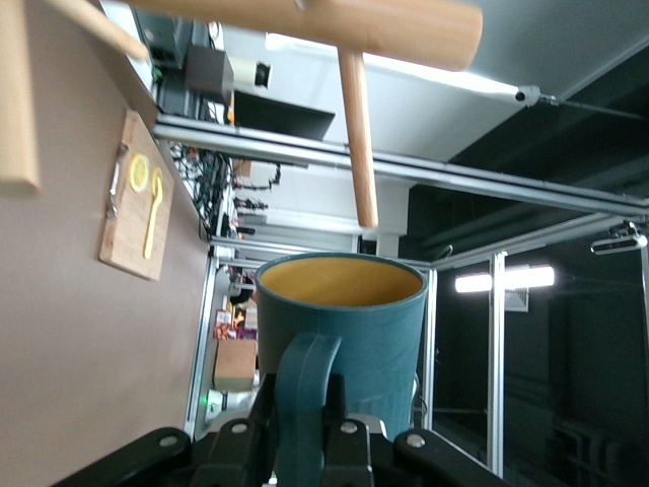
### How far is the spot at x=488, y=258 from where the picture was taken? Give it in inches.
63.9 inches

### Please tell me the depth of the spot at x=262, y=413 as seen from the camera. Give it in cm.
12.8 centimeters

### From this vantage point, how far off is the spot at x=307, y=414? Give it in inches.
5.1 inches

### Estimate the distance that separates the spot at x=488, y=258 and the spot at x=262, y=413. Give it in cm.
164.6 centimeters

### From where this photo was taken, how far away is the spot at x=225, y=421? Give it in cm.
12.9 centimeters

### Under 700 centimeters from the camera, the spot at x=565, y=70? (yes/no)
yes

